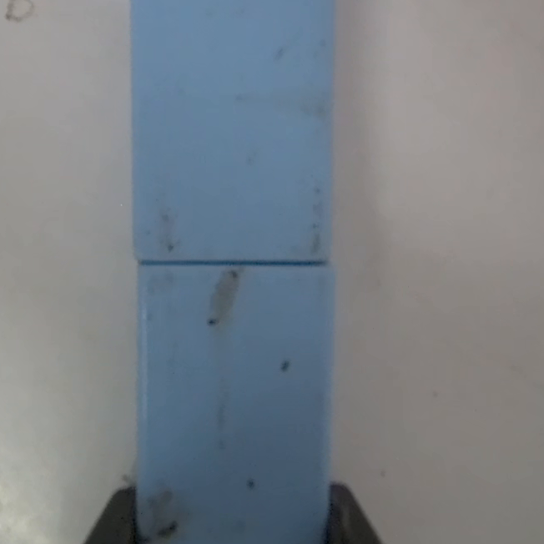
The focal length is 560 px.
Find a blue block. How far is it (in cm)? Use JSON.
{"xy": [235, 470], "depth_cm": 8.3}
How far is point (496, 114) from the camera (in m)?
0.09
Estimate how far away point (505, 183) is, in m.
0.10
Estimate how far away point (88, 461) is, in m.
0.10
